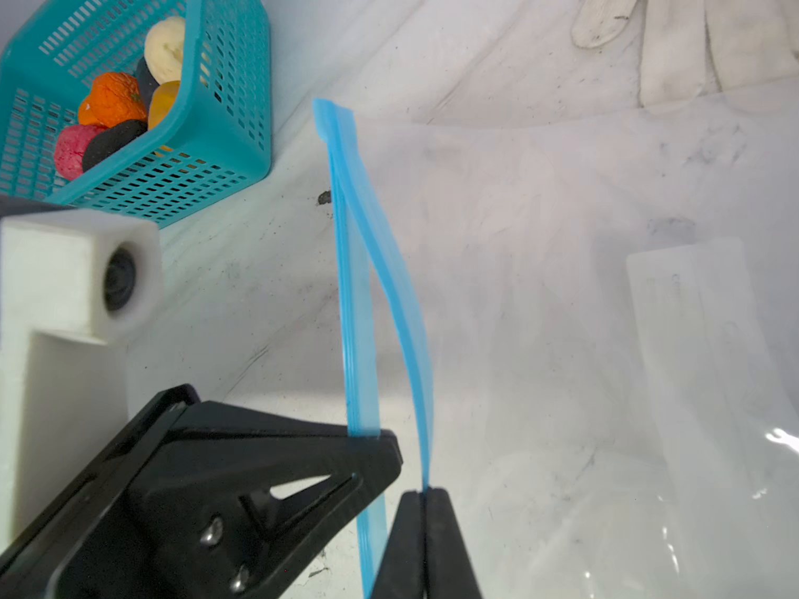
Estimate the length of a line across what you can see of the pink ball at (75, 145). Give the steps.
True span ~ 5.9 cm
Edge pixels: (60, 174), (86, 125)
Apparent span = sqrt((86 - 60)**2 + (174 - 125)**2) = 55 px
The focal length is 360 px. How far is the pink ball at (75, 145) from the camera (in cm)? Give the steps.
Depth = focal length * true span / apparent span = 360 * 5.9 / 55 = 38.6 cm
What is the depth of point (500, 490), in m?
0.206
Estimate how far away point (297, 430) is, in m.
0.131
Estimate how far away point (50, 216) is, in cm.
9.2
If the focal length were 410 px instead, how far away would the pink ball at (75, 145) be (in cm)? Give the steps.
Depth = focal length * true span / apparent span = 410 * 5.9 / 55 = 44.0 cm
